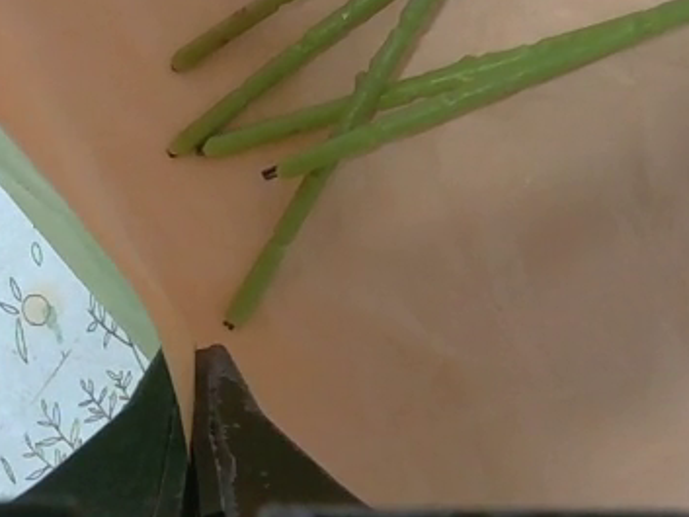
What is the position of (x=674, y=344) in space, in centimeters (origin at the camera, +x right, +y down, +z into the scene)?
(6.4, 1.7, 18.0)

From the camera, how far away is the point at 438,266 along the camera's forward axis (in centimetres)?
18.9

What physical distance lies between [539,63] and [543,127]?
13mm

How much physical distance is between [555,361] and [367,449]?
44mm

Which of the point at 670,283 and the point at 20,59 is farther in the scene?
the point at 20,59

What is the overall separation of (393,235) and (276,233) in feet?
0.086

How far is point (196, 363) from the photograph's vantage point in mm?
129

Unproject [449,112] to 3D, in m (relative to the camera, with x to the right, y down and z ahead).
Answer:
(0.022, -0.031, 0.187)

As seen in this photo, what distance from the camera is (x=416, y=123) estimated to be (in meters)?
0.188

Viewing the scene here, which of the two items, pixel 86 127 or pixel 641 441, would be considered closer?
pixel 641 441

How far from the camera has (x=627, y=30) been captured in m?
0.182

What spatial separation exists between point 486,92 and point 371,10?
31mm

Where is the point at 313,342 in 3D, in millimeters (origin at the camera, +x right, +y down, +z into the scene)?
(-8, 19, 192)

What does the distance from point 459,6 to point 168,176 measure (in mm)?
76

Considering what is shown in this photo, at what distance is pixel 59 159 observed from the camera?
204 mm

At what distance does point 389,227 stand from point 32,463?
110 mm

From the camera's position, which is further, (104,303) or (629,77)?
(104,303)

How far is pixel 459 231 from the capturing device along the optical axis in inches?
7.40

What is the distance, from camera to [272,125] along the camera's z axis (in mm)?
193

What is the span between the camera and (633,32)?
0.182 m

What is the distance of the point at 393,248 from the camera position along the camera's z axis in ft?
0.624
